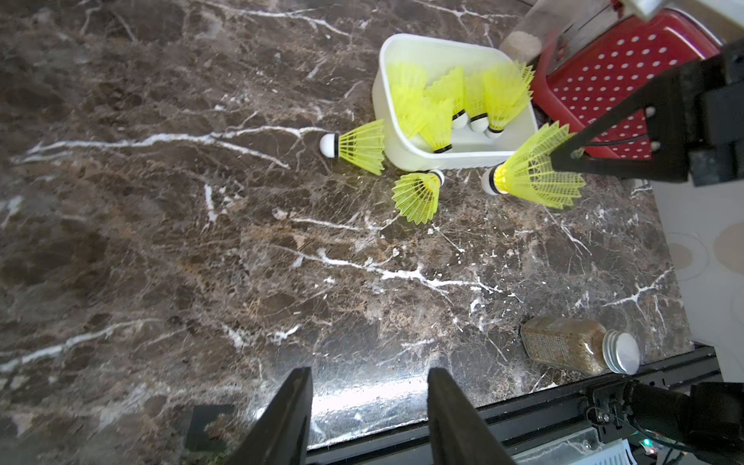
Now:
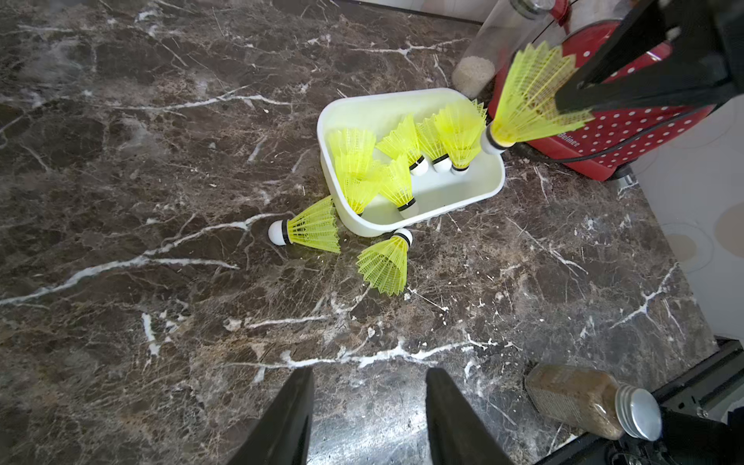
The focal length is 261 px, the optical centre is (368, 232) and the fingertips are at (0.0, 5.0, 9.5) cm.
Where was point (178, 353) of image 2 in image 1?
[231, 225]
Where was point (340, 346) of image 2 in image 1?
[368, 256]
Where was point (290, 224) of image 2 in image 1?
[342, 137]
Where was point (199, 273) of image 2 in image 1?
[255, 164]
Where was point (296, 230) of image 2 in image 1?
[347, 144]
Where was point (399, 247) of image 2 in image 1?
[433, 181]
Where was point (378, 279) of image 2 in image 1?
[407, 210]
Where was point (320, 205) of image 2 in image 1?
[372, 125]
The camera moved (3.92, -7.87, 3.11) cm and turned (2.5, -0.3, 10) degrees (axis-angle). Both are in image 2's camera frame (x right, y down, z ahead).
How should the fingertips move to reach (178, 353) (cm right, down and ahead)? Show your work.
In image 1: (231, 225)
Lens distortion: small, but non-square pixels can throw off triangulation
Depth ≈ 25.1 cm
Right of the camera ≈ -18.4 cm
Down from the camera ≈ 11.0 cm
Offset = (right, down, depth) - fingertips = (-18.4, 11.0, 25.1) - (0.0, 5.0, 9.5) = (-18.4, 6.0, 15.6) cm
Is that point where the fingertips would close? no
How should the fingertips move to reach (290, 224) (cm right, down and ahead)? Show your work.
In image 1: (342, 137)
Lens distortion: small, but non-square pixels can throw off triangulation
Depth ≈ 29.0 cm
Right of the camera = (x - centre x) * depth / focal length = (290 - 368) * 29.0 / 261 = -8.7 cm
Down from the camera = (y - centre y) * depth / focal length = (224 - 232) * 29.0 / 261 = -0.9 cm
Offset = (right, down, depth) - fingertips = (-8.7, -0.9, 29.0) - (0.0, 5.0, 9.5) = (-8.7, -5.9, 19.5) cm
Is that point where the fingertips would close? no
